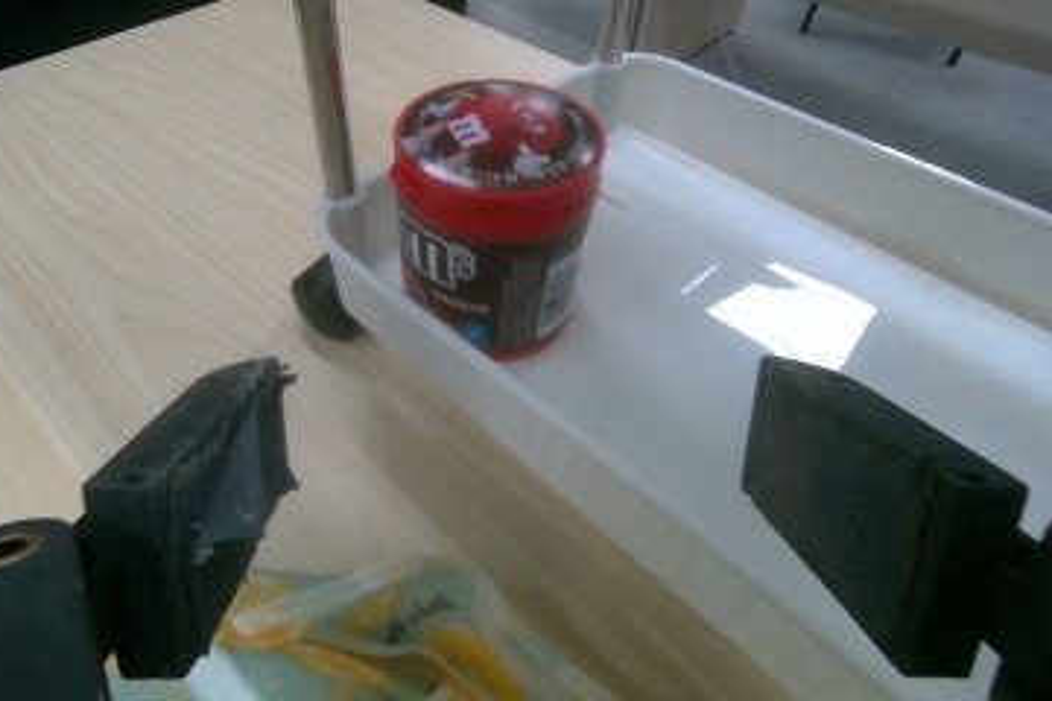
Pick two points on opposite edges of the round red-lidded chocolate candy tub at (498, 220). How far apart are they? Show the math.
True size: about 5.8 cm
Opposite edges: (399, 203), (584, 229)
Size in pixels = sqrt((584 - 399)^2 + (229 - 203)^2) = 187 px
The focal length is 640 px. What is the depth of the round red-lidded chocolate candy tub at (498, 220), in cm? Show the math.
Depth = focal length * true size / size in pixels = 640 * 5.8 / 187 = 19.9 cm
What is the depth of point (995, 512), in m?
0.063
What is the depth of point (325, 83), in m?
0.202
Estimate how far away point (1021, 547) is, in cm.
6.4
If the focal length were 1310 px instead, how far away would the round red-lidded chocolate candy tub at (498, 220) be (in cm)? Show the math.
Depth = focal length * true size / size in pixels = 1310 * 5.8 / 187 = 40.6 cm
